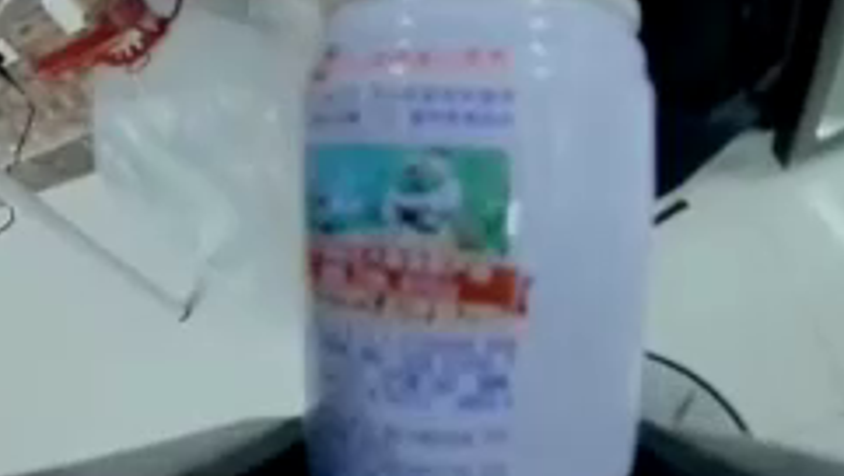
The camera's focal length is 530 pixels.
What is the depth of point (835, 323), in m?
0.572
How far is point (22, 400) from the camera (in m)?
0.833
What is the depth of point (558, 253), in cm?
6.1
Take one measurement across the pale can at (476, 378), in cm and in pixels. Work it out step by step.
Actual size ≈ 4.5 cm
Opposite edges: (313, 378), (639, 378)
Size in pixels = 639 - 313 = 326 px
